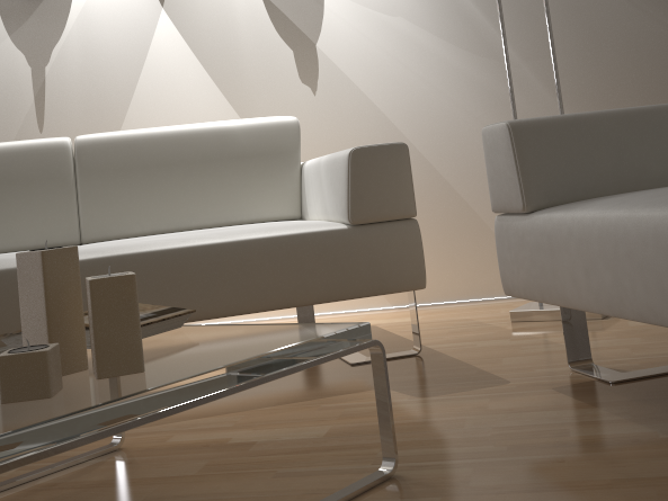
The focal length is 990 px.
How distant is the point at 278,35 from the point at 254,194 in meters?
0.97

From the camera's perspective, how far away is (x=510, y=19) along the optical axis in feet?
12.0

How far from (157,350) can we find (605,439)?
770 mm

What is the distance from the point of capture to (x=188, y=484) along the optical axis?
1779mm

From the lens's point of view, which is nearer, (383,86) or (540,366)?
(540,366)

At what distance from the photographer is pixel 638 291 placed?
1.69 meters

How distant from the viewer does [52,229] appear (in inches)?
118

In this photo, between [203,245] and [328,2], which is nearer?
[203,245]

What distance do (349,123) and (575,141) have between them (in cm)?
175

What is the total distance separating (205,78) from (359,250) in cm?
161

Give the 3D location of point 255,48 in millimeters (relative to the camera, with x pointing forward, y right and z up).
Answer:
(3867, -315, 800)

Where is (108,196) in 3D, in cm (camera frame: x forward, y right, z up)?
(305, -69, 17)

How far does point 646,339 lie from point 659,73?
52.4 inches

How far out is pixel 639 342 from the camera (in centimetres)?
258

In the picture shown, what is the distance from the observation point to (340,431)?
203cm

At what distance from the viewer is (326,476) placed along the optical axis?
1730mm

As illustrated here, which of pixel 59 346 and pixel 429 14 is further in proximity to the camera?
pixel 429 14

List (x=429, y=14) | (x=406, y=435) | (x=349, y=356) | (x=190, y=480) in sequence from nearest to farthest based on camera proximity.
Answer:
1. (x=190, y=480)
2. (x=406, y=435)
3. (x=349, y=356)
4. (x=429, y=14)

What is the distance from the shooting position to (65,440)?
3.85 ft

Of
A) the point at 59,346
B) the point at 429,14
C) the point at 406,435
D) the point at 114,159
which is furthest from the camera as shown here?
the point at 429,14

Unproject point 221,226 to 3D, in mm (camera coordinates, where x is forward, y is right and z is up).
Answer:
(3118, -353, 76)

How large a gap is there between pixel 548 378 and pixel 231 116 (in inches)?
79.5

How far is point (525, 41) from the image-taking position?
3647mm
